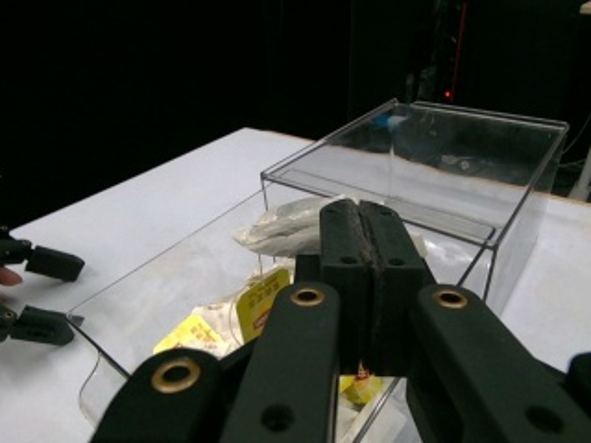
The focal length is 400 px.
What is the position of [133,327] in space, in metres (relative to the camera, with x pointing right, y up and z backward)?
(-0.090, -0.060, -0.231)

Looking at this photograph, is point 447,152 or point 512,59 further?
point 512,59

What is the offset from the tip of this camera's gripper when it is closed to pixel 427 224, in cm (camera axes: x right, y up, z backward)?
(5.1, 0.5, -9.1)

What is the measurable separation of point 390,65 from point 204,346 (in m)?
1.534

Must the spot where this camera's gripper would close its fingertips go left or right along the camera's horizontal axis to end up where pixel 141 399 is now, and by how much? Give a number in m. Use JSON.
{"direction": "left", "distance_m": 0.036}

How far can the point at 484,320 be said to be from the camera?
64mm

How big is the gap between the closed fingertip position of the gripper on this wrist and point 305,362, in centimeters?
5.9

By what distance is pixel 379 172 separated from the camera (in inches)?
15.25

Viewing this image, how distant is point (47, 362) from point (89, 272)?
0.355 ft

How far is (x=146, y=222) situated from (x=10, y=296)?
0.459 ft

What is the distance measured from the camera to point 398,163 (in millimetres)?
399

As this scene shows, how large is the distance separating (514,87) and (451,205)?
147.1 cm

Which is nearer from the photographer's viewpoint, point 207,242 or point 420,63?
point 207,242

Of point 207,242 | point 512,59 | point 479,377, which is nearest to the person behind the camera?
point 479,377

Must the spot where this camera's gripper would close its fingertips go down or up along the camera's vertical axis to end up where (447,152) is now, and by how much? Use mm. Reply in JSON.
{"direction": "up", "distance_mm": 70}

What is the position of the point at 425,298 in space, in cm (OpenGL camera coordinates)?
(2.4, -1.4, -7.1)

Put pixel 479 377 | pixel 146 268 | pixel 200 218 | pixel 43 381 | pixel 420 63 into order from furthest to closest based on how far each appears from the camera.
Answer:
1. pixel 420 63
2. pixel 200 218
3. pixel 43 381
4. pixel 146 268
5. pixel 479 377

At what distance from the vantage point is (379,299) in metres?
0.079

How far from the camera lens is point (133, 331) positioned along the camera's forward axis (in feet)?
0.760

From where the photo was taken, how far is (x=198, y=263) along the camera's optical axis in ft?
0.805

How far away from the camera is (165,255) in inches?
8.76

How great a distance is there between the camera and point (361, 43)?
1417 mm

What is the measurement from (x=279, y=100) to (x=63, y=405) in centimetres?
142.5

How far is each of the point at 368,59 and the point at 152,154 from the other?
836mm

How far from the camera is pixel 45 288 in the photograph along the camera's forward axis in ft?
1.224

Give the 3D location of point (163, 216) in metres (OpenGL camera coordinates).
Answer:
(-0.148, 0.005, -0.464)

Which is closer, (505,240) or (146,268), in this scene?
(505,240)
